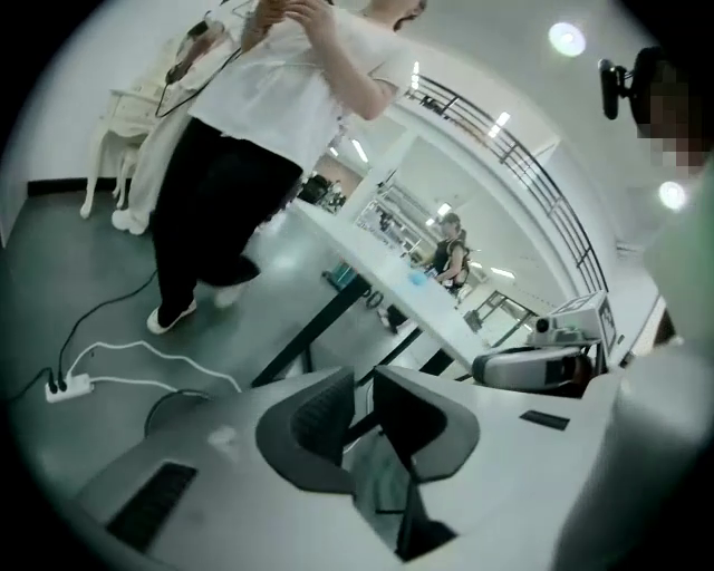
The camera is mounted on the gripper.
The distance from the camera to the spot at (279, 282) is 127.5 centimetres.
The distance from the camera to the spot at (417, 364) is 171.6 centimetres.
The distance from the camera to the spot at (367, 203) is 266.0 centimetres.
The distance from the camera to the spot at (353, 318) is 163.1 centimetres.
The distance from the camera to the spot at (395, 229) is 290.6 centimetres.
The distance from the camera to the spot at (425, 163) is 304.8 centimetres.
